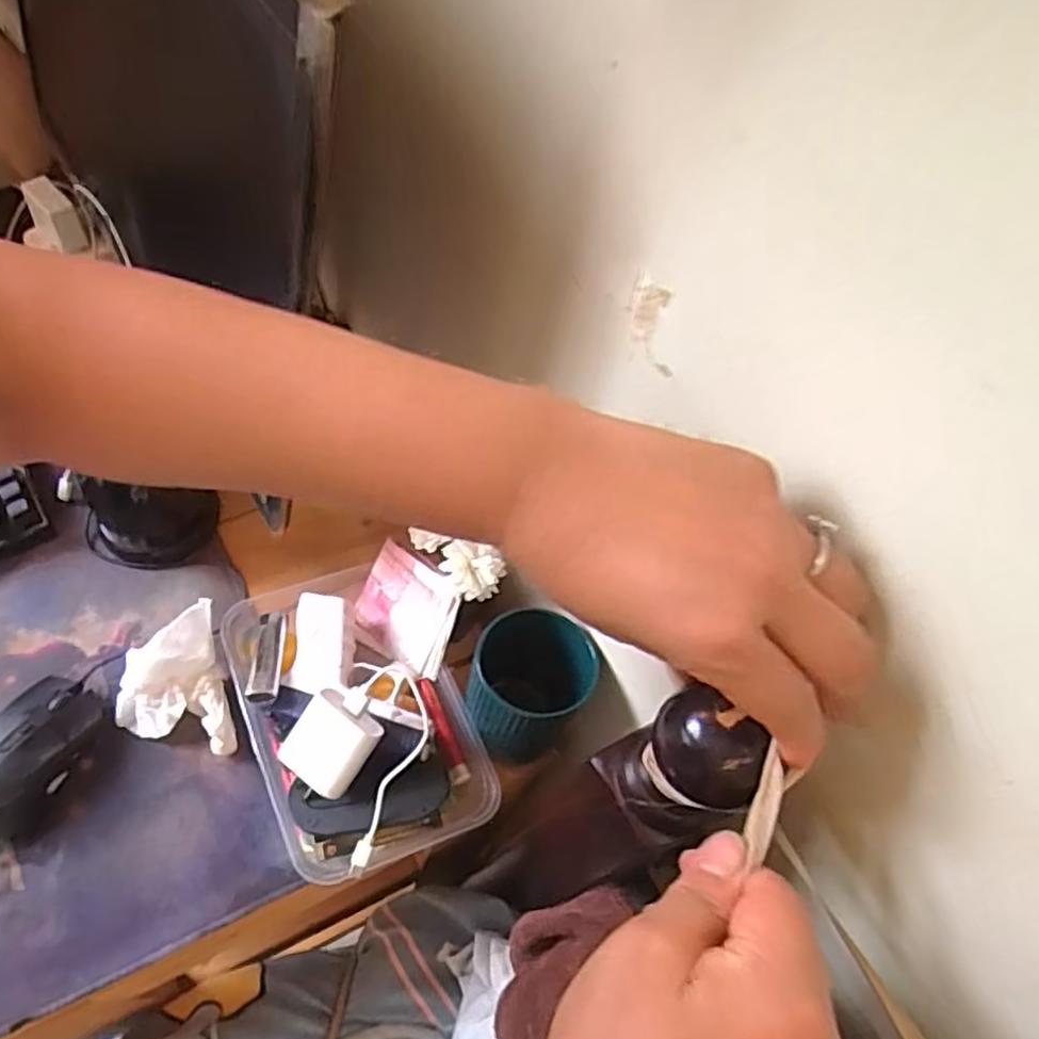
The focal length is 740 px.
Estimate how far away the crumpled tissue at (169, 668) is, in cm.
51.0
